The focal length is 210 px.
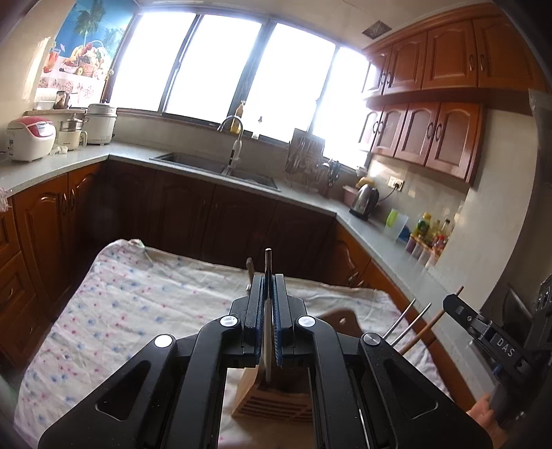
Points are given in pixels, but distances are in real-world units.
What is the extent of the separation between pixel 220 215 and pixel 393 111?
1393 mm

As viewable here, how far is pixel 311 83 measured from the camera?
1.55 m

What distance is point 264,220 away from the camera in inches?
47.43

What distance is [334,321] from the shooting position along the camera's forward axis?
0.19 metres

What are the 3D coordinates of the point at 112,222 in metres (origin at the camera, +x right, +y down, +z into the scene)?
(-0.980, -0.024, 1.107)

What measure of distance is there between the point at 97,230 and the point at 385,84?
218.2cm

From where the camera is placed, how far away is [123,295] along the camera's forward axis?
1.012ft

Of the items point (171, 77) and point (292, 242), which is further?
point (171, 77)

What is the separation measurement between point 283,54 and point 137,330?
207.9 centimetres

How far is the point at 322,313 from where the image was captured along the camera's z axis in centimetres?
44.9

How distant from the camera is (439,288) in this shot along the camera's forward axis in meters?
0.64

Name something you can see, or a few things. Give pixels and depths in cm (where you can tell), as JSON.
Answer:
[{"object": "sink", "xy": [214, 166]}, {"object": "floral cloth", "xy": [138, 304], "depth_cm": 30.9}, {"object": "thin metal utensil", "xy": [267, 304]}, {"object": "wooden utensil holder", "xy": [273, 397], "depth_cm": 15.5}, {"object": "kettle", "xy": [364, 199], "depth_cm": 127.2}]

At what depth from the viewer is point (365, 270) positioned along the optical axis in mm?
834

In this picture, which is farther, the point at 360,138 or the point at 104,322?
the point at 360,138

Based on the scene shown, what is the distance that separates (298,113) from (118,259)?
1752 millimetres

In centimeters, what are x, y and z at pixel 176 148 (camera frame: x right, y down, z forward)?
(-71.3, -62.4, 152.2)

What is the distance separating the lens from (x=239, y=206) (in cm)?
115.9

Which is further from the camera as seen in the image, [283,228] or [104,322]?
[283,228]
